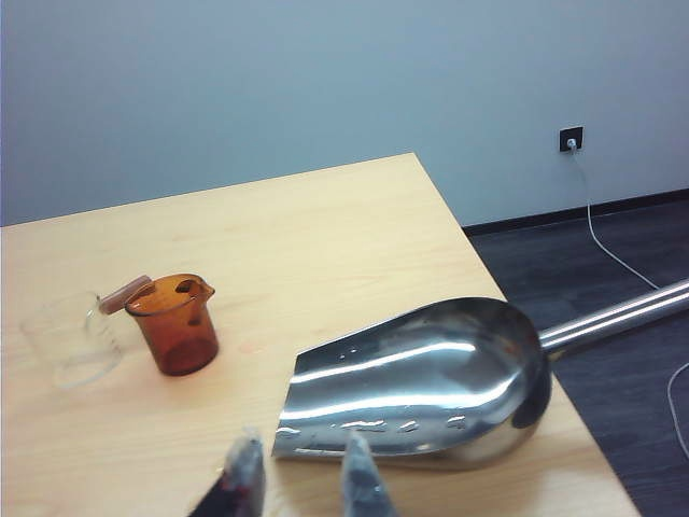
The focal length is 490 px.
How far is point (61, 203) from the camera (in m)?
1.809
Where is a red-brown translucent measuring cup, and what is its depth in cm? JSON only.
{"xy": [168, 309], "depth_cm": 36.2}
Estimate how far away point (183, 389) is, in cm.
37.1
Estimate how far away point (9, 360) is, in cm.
44.7
